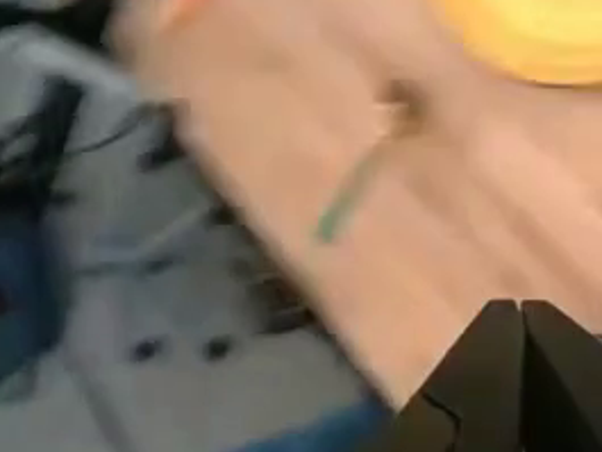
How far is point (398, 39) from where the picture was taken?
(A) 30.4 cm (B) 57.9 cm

(B)

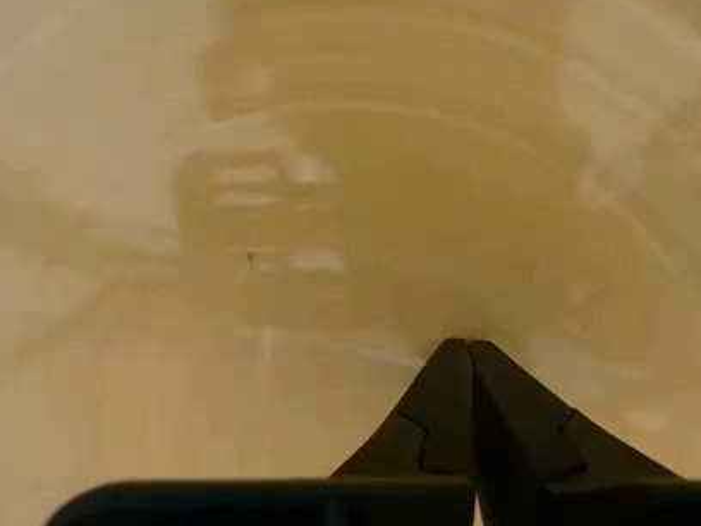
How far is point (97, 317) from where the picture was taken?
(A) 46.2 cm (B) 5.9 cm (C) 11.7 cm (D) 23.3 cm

(C)

